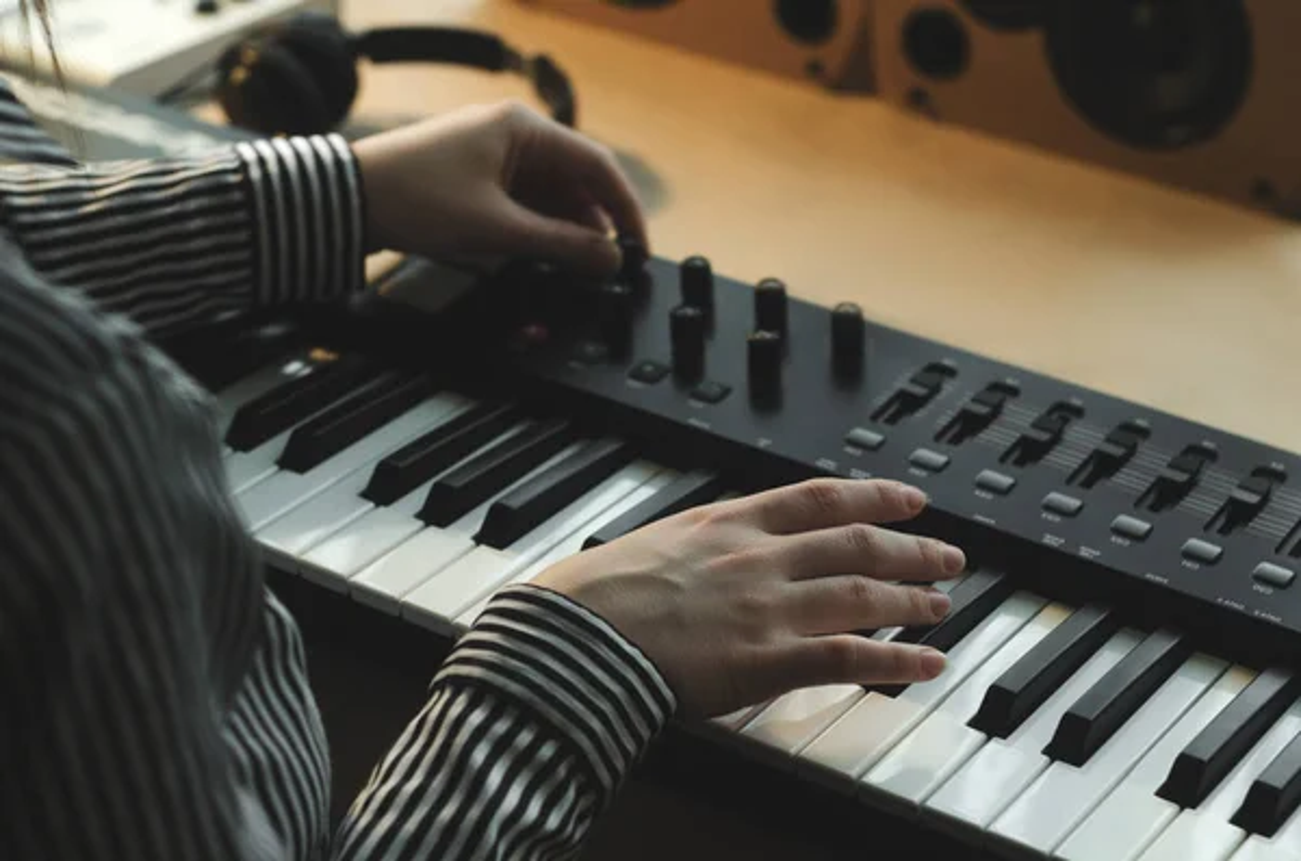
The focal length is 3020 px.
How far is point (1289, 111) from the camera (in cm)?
142.4
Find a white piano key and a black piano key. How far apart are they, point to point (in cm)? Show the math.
White piano key: at (527, 549), depth: about 119.6 cm
Black piano key: at (551, 493), depth: about 121.8 cm
Difference in the image plane: about 2.4 cm
Depth difference = 121.8 - 119.6 = 2.2 cm
Total distance = sqrt(difference in the image plane^2 + depth difference^2) = sqrt(2.4^2 + 2.2^2) = 3.3 cm
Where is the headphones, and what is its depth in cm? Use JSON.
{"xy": [328, 72], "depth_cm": 151.7}
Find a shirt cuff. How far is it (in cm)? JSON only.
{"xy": [567, 677], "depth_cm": 106.6}
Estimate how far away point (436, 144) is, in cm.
132.1
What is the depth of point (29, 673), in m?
0.866
